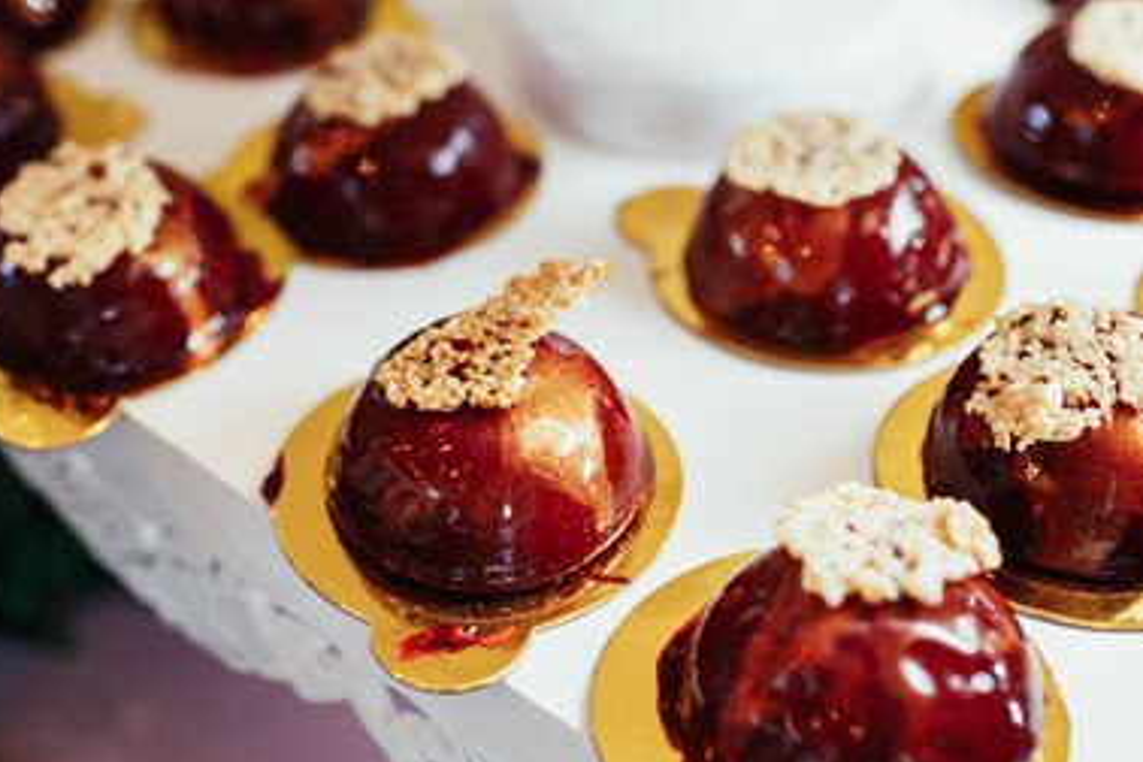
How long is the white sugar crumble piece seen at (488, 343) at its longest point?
0.047 m.
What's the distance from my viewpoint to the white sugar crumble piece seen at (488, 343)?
0.525 m.
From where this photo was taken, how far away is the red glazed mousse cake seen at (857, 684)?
0.462 m.
